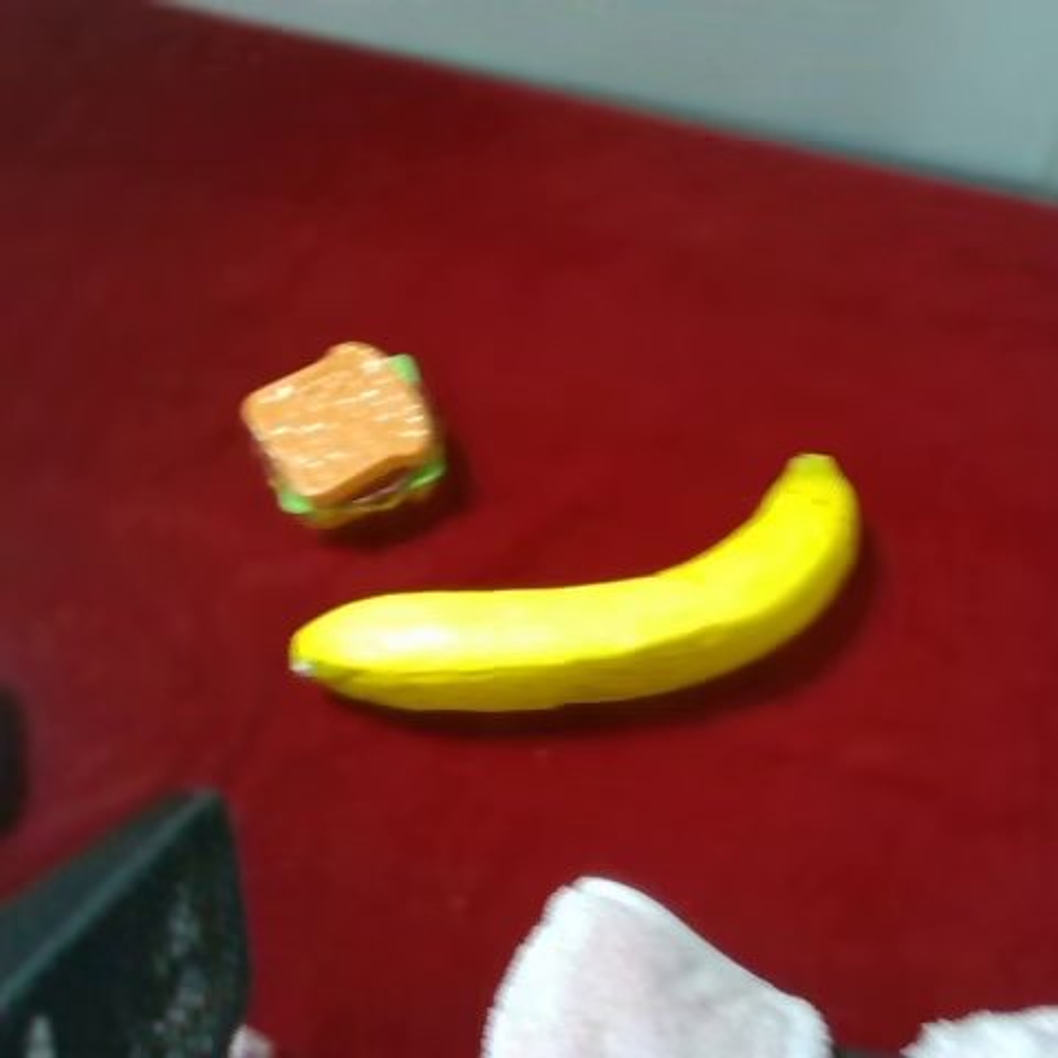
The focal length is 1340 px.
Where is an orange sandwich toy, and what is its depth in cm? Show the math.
Position in the image: (342, 430)
Edge pixels: (265, 469), (428, 402)
Span in the image = √((428 − 265)² + (469 − 402)²) = 176 px
Physical span ≈ 5.7 cm
Depth = focal length × physical span ÷ span in the image = 1340 × 5.7 ÷ 176 = 43.4 cm
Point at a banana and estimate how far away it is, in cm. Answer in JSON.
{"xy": [598, 618], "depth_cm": 40.7}
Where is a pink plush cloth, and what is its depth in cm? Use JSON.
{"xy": [640, 979], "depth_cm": 31.5}
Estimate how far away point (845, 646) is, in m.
0.447
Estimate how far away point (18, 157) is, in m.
0.534
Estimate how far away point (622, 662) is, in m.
0.406
